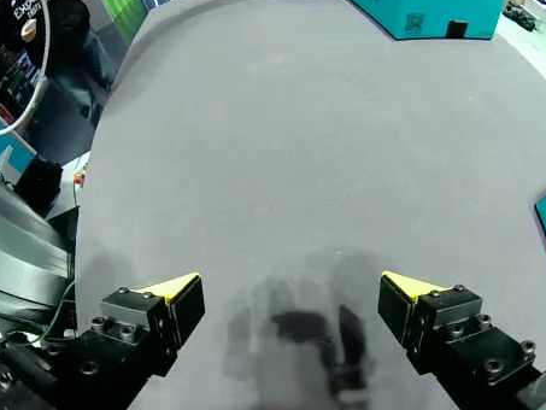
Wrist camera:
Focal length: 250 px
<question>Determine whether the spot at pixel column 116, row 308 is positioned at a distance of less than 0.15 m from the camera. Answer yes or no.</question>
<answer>yes</answer>
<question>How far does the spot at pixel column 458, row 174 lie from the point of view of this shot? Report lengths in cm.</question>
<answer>24.3 cm</answer>
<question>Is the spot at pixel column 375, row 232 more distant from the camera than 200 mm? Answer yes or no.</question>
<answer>yes</answer>
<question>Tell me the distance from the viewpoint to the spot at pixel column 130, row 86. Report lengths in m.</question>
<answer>0.443 m</answer>
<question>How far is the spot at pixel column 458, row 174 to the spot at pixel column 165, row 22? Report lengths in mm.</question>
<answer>831 mm</answer>
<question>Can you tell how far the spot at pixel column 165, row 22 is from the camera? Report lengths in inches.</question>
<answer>22.9 in</answer>
